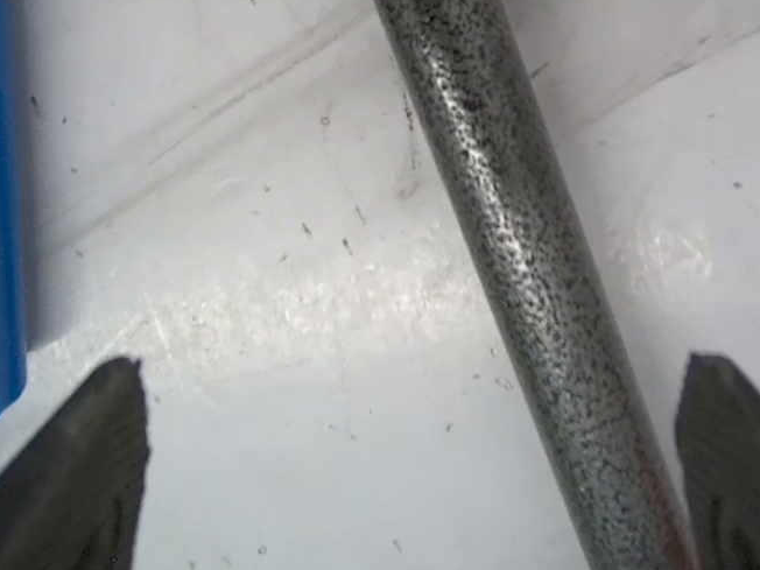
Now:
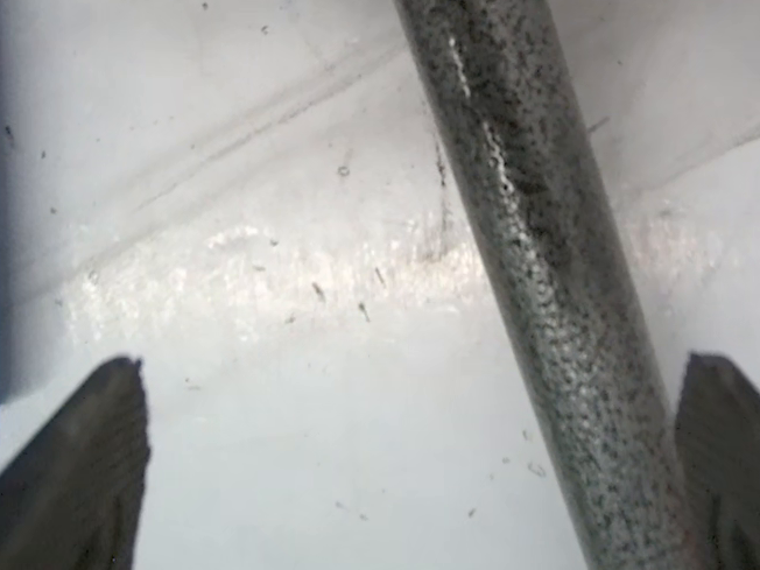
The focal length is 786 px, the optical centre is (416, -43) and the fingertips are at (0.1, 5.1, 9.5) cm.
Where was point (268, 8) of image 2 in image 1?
out of view
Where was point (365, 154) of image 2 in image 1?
[343, 106]
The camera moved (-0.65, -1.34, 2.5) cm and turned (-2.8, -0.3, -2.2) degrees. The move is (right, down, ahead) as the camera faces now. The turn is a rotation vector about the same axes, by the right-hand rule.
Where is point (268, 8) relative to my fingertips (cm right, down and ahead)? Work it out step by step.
Match in image 1: out of view, so can't triangulate
Estimated depth: about 14.3 cm
Right of the camera = (x - centre x) * depth / focal length = (268 - 416) * 14.3 / 786 = -2.7 cm
Down from the camera = (y - centre y) * depth / focal length = (8 - (-43)) * 14.3 / 786 = 0.9 cm
From the fingertips = (right, down, depth) - fingertips = (-2.7, 0.9, 14.3) - (0.1, 5.1, 9.5) = (-2.8, -4.2, 4.8) cm
Is that point where the fingertips would close? no
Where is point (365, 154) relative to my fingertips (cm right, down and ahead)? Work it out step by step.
Match in image 1: (343, 106)
Lens distortion: small
Without the rotation = (343, 106) rotated by (2.8, 0.3, 2.2) degrees = (343, 64)
Disparity in y = 64 - 154 = -90 px
Pixels from centre = 64 - (-43) = 107 px
Depth = (focal length * move down - pixels from centre * move ahead) / disparity = (786 * (-1.34) - 107 * 2.5) / (-90) = (-1053.24 - 267.5) / (-90) = -1320.74 / (-90) = 14.7 cm
Right of the camera: about -0.9 cm
Down from the camera: about 3.4 cm
From the fingertips = (right, down, depth) - fingertips = (-0.9, 3.4, 14.7) - (0.1, 5.1, 9.5) = (-1.0, -1.7, 5.2) cm
Is that point where the fingertips would close? no
